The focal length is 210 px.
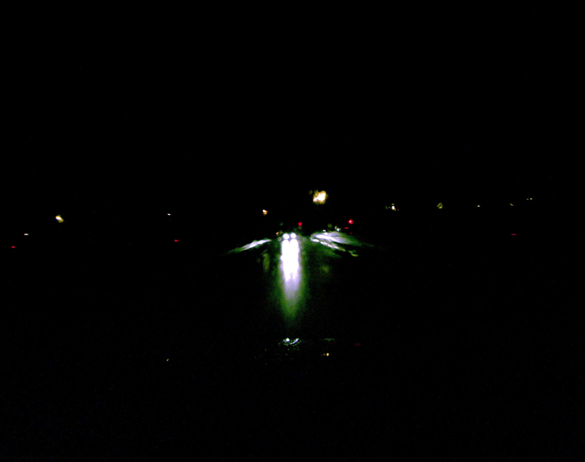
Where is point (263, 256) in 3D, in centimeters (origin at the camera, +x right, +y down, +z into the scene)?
(-208, 162, 1422)

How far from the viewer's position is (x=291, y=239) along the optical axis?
38.2 m

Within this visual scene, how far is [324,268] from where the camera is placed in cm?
892

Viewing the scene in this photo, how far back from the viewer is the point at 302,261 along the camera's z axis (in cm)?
1104

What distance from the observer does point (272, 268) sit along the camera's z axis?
923 centimetres

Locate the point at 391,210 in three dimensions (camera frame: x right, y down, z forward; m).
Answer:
(28.69, -6.74, 60.51)

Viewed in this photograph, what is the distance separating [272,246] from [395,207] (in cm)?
5079

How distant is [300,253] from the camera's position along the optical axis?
1516 centimetres

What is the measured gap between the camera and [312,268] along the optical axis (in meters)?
9.11

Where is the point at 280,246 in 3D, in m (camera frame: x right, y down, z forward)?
(-1.44, 1.49, 22.94)

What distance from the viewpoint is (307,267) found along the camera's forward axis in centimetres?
936

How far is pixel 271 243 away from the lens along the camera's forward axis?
29.7 metres

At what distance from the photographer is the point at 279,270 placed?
8.93 meters

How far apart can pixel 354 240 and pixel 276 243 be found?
61.1ft

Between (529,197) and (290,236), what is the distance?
3216 centimetres
